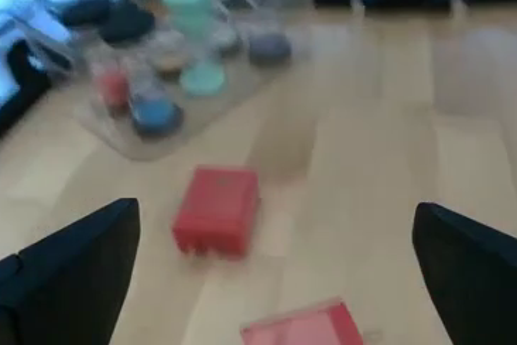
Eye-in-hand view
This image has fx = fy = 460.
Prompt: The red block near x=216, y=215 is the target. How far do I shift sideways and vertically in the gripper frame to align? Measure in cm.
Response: left 2.0 cm; down 8.8 cm

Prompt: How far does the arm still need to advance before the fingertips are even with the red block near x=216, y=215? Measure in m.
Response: about 0.159 m

